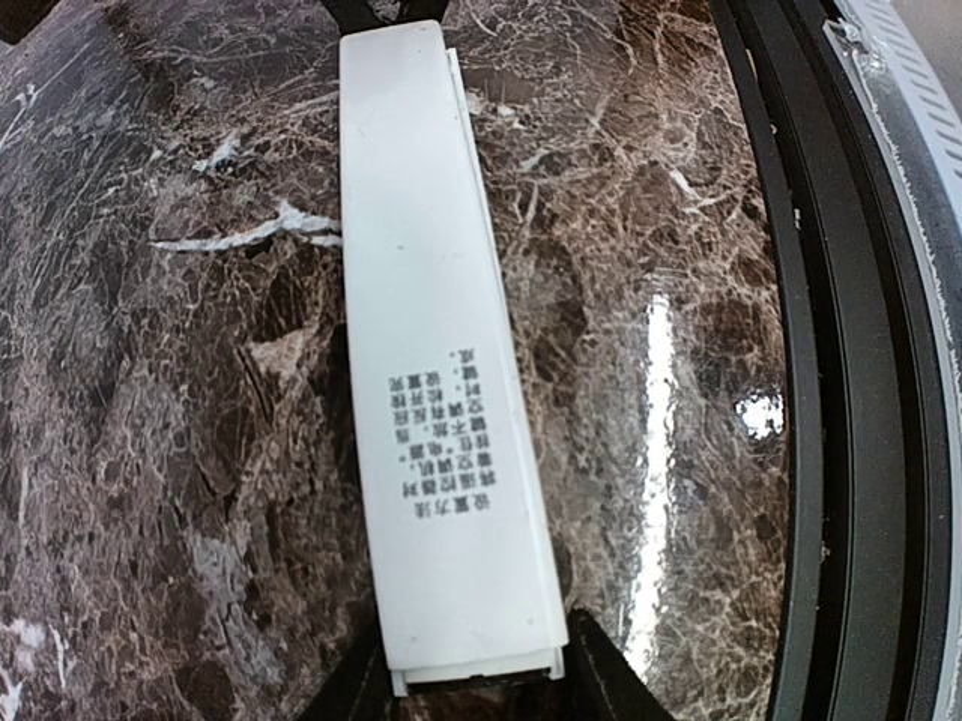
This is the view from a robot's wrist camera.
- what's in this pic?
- A long white plastic object with printed Chinese text lies on a glossy brown marble-patterned surface, with black rails along the right side.
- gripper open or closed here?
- Can't tell for sure, since only dark parts that may be the gripper show at the top and bottom edges.
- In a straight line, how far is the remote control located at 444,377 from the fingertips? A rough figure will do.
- roughly 2 in
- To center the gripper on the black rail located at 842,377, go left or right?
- right
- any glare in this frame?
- yes, bright reflections on the right side
